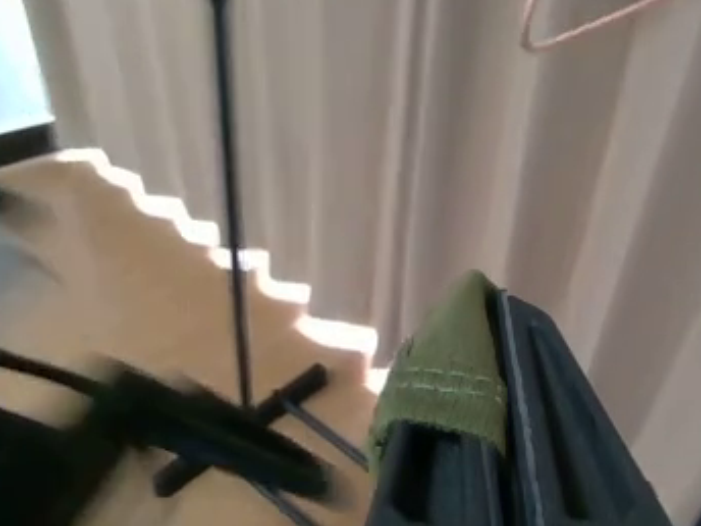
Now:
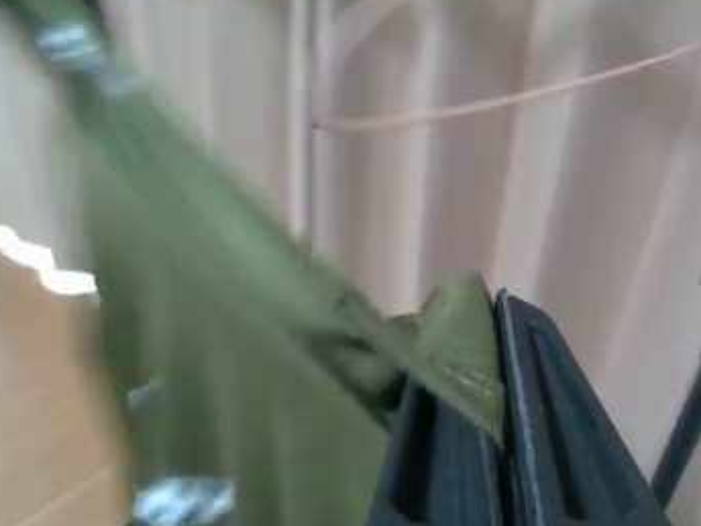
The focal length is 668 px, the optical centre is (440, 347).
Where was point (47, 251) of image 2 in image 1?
[136, 176]
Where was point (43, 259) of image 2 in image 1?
[133, 183]
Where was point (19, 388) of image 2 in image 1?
[113, 300]
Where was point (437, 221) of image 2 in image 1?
[537, 150]
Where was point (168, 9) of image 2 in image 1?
out of view
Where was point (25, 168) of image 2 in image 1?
[128, 85]
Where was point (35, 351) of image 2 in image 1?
[129, 266]
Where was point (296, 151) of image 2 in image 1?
[398, 73]
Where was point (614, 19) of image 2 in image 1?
out of view
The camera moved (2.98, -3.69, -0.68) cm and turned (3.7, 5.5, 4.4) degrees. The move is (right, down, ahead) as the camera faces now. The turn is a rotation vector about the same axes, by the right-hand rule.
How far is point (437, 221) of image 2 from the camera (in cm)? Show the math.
Same point in image 1: (537, 150)
Lens distortion: small
Without the rotation = (537, 150) rotated by (-3.7, -5.5, -4.4) degrees = (458, 193)
Shift in y = 193 - 221 = -28 px
Pixels from centre = 193 - 347 = -154 px
Depth = (focal length × move down - pixels from centre × move ahead) / shift = (668 × (-3.69) - (-154) × (-0.68)) / (-28) = (-2464.92 - 104.72) / (-28) = -2569.64 / (-28) = 91.8 cm
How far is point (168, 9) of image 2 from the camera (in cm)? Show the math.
Same point in image 1: out of view, so can't triangulate
Depth ≈ 91.7 cm
